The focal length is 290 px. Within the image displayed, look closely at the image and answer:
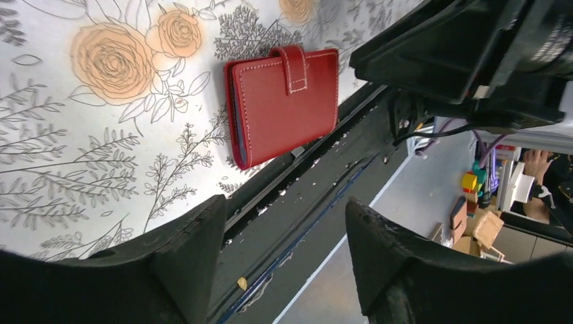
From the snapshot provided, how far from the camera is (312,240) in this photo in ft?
1.019

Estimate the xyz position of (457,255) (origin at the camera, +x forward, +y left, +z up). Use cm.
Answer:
(7.8, -4.6, -2.5)

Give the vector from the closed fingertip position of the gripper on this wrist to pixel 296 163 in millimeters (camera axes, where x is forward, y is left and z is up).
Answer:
(131, -11, 21)

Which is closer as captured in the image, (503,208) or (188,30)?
(188,30)

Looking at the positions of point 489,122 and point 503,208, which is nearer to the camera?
point 489,122

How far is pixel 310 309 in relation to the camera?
0.339 m

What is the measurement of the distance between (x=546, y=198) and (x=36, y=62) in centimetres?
159.0

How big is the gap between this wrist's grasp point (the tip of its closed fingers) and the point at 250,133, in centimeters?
7.1

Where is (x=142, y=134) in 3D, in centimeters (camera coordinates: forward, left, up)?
(17.0, 8.5, 1.8)

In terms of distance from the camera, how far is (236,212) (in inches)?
9.32

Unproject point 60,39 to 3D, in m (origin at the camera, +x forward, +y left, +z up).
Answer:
(0.135, 0.107, 0.059)

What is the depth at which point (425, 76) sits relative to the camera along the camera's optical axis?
21.6 centimetres

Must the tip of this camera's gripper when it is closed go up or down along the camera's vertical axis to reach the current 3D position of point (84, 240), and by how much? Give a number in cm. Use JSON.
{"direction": "down", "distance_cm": 2.3}

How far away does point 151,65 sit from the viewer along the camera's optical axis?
0.540 feet

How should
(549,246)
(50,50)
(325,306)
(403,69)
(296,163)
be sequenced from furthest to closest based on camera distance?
(549,246) > (325,306) > (296,163) > (403,69) > (50,50)

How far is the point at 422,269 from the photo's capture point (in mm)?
64

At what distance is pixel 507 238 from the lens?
430.9 cm

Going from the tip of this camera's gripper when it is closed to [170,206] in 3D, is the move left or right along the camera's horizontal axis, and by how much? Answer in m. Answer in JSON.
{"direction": "left", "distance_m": 0.076}

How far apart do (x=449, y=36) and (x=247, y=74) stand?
0.464 ft

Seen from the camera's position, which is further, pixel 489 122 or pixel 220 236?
pixel 489 122

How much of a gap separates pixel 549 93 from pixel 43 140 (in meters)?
0.443

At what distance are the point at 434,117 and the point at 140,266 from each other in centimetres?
50.3

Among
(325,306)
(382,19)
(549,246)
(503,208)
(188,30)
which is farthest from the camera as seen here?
(549,246)

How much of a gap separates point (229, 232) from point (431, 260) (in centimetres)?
18.7

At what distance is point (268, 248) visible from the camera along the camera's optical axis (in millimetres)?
268

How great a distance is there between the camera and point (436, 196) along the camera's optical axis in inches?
23.36

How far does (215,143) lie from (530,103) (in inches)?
13.26
